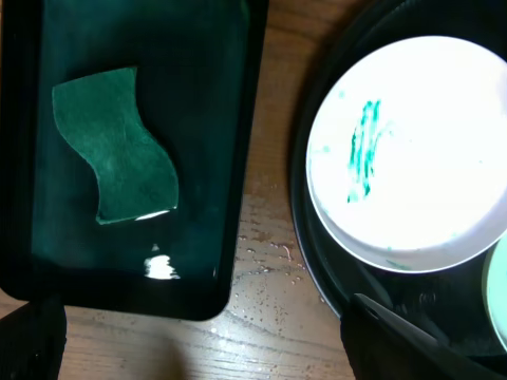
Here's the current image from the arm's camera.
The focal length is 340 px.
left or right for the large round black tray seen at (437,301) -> Right
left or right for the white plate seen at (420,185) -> Right
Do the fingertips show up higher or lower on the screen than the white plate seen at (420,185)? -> Lower
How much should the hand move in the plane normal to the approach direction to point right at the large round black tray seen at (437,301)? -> Right by 21.0 centimetres, then down by 15.1 centimetres
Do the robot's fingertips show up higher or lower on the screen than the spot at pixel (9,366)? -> Higher
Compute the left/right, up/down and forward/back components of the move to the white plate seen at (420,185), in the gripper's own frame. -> Right by 18.5 centimetres, then down by 5.1 centimetres, then forward by 19.2 centimetres
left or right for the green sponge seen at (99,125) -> Left
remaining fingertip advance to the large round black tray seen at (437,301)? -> 16.0 centimetres
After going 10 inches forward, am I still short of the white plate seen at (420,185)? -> No
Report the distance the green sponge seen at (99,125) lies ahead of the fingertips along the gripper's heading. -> 18.9 centimetres
